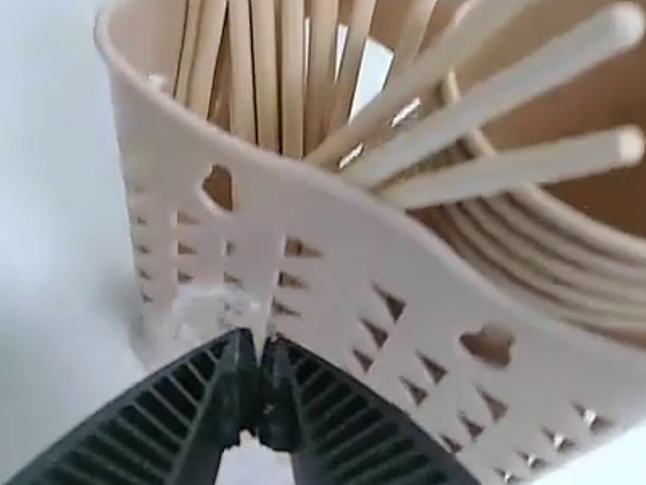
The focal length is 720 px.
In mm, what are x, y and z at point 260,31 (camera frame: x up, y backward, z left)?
(52, -177, 15)

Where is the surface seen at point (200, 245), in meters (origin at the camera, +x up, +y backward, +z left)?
(-0.001, -0.189, 0.032)

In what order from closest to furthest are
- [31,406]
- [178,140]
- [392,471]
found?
[392,471] → [178,140] → [31,406]

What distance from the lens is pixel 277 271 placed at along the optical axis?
17.7cm

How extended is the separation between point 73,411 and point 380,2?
0.593 feet

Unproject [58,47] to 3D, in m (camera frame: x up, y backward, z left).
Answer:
(0.100, -0.366, 0.135)

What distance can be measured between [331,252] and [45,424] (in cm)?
15.8

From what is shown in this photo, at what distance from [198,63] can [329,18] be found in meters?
0.037

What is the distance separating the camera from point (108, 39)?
0.153 metres

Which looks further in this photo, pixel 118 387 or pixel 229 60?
pixel 118 387

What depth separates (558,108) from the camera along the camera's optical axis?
0.584ft

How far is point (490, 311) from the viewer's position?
0.142 m

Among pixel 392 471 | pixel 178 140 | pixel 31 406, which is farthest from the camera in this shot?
pixel 31 406

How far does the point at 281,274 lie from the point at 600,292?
0.259 feet

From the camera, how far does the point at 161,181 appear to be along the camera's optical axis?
0.174 m

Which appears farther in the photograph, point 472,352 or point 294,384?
point 472,352

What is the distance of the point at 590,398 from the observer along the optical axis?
14.7 centimetres

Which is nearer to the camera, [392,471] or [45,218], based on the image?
[392,471]

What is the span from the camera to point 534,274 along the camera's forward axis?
13.0 centimetres

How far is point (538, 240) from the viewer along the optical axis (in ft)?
0.404

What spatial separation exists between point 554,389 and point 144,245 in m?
0.118

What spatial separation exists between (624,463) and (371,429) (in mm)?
223

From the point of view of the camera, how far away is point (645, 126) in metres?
0.170
